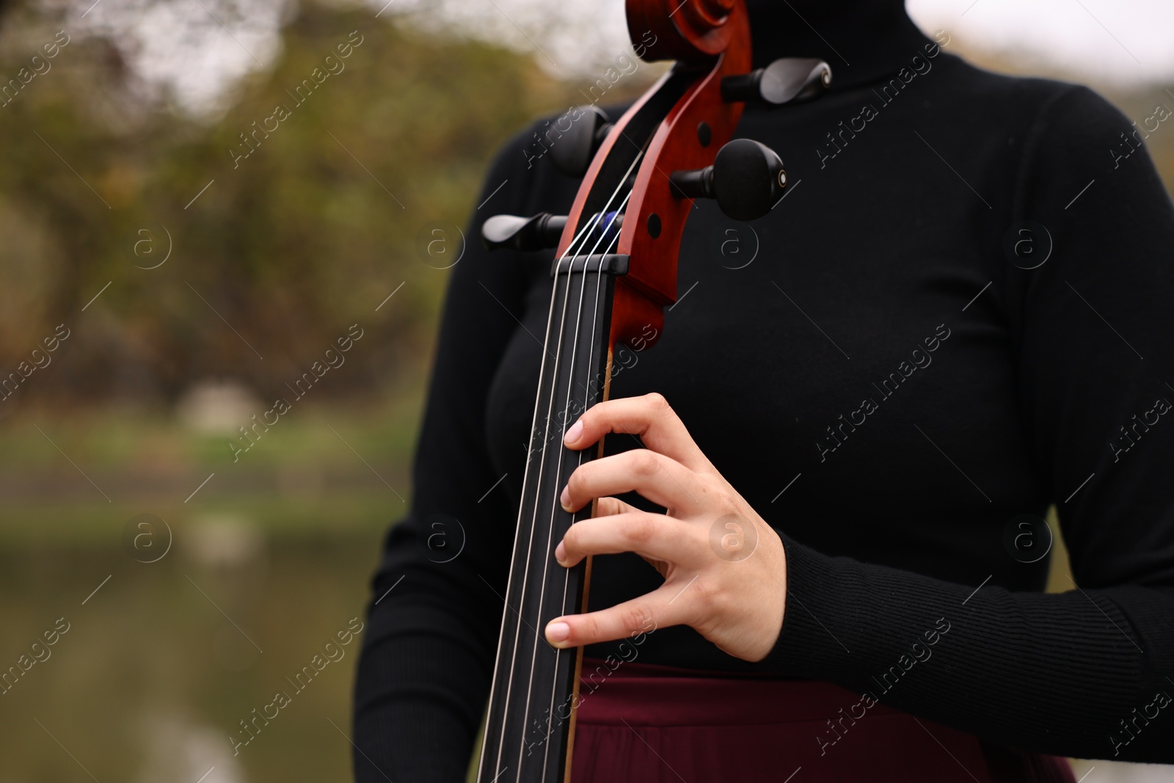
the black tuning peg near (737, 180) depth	76.2 centimetres
